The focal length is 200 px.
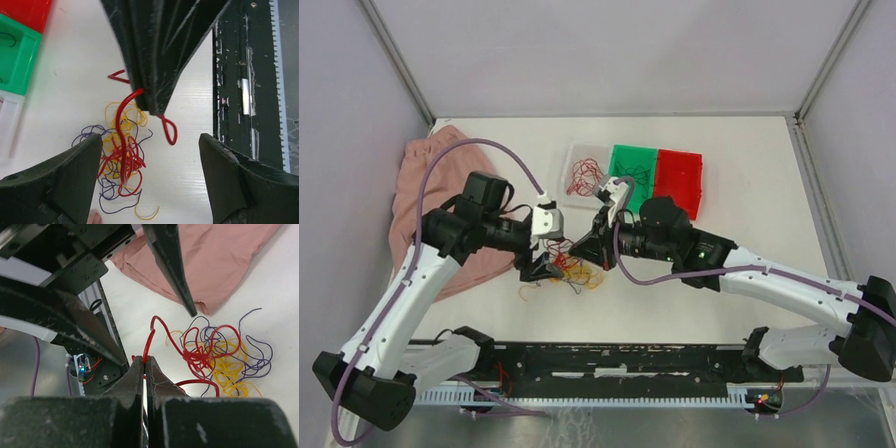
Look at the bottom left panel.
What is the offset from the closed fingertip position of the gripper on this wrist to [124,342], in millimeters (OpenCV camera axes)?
(-56, -1, 329)

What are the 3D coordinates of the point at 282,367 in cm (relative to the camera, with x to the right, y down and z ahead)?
(21.8, 5.2, 33.0)

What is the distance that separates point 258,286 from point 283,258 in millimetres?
76

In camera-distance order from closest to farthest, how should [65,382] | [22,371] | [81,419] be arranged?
[81,419] < [65,382] < [22,371]

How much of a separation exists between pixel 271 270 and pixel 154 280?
254 mm

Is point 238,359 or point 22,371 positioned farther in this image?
point 22,371

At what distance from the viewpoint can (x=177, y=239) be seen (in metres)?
0.128

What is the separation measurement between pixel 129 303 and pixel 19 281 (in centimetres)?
40.9

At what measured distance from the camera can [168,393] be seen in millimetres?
80

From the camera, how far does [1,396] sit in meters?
0.582

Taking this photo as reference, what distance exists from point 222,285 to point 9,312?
399 mm

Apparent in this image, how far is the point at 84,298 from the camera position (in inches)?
23.53

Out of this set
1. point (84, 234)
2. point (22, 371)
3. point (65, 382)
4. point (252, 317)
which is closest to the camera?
point (84, 234)

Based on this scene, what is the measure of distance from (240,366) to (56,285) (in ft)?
1.054

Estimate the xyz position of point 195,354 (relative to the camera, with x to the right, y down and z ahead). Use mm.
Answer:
(88, 36, 392)

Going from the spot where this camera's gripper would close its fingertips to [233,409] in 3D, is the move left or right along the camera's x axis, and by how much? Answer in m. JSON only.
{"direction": "right", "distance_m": 0.017}

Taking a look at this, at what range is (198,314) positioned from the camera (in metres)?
0.429

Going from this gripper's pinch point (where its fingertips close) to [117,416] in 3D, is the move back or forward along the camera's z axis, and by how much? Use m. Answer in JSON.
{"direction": "back", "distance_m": 0.112}

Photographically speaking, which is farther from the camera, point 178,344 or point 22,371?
point 22,371

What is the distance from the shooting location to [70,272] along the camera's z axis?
14.9 cm

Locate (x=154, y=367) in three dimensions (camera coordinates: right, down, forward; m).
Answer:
(0.003, 0.018, 0.115)

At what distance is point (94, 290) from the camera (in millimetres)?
595

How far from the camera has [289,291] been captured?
1.224 feet

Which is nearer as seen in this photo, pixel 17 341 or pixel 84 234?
pixel 84 234

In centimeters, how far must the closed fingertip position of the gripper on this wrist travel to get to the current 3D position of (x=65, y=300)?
7.7

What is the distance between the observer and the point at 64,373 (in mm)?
518

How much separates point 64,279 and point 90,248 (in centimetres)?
3.3
